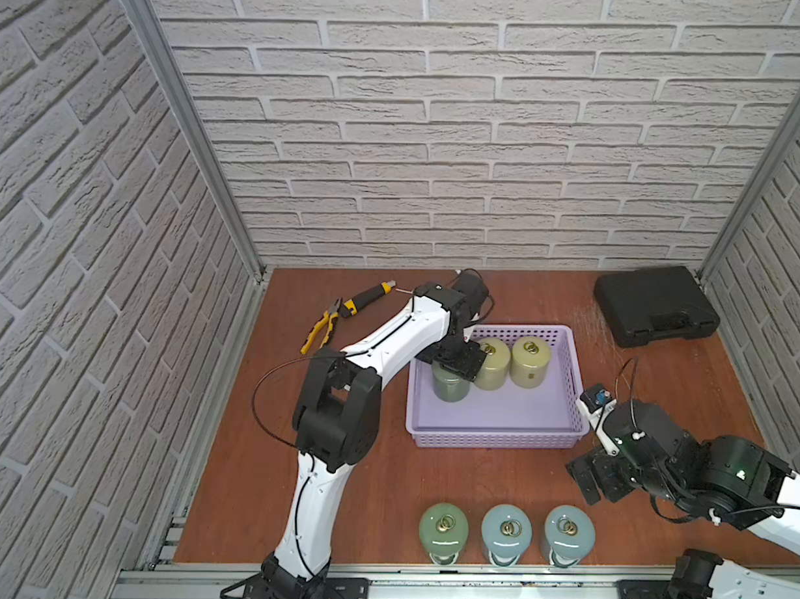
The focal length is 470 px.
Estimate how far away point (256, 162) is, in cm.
102.8
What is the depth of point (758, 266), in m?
1.060
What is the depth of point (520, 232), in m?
1.180
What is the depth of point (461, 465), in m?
0.909
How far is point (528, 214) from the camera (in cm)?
113.9
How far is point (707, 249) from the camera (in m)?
1.209
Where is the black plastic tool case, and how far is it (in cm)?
(658, 304), 108.8 cm
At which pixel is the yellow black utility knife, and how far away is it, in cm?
(350, 307), 112.9 cm
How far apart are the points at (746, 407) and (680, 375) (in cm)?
14.0
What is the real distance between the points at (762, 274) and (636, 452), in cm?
73.7
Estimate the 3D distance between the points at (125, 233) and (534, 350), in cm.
75.1
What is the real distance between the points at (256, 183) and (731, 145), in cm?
103.6
